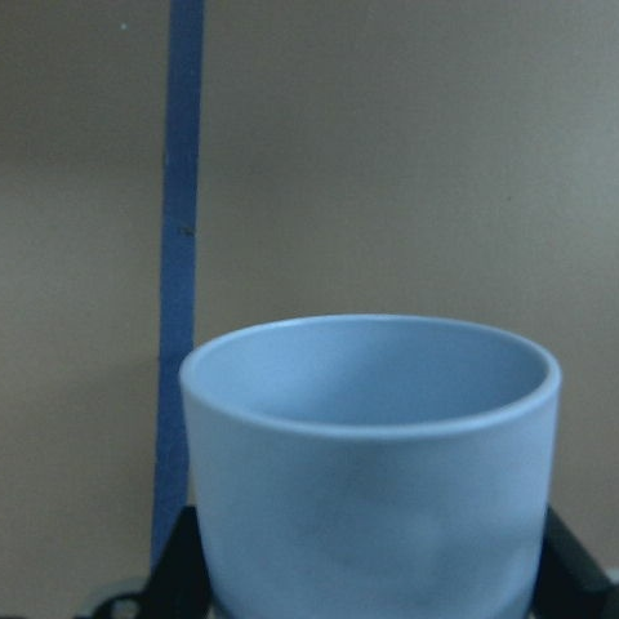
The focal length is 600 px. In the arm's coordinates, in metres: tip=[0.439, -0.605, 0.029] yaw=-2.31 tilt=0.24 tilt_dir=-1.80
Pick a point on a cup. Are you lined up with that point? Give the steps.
Cup: at (370, 451)
Where the gripper would land: (361, 527)
Error right in the image ≈ -0.009 m
Error up in the image ≈ 0.029 m
Image right, in the arm's axes = (cos(yaw), sin(yaw)) = (cos(-2.31), sin(-2.31)) = (-0.674, -0.739)
Image up, in the arm's axes = (-sin(yaw), cos(yaw)) = (0.739, -0.674)
Move = error right × image right + error up × image up = -0.009 × (-0.674, -0.739) + 0.029 × (0.739, -0.674) = (0.027, -0.013) m
Target = tip + move = (0.439, -0.605) + (0.027, -0.013) = (0.466, -0.618) m
Distance to move = √(0.027² + (-0.013)²) = 0.030 m
Lined up (within 0.02 m)? 0.030 ≥ 0.02, so no
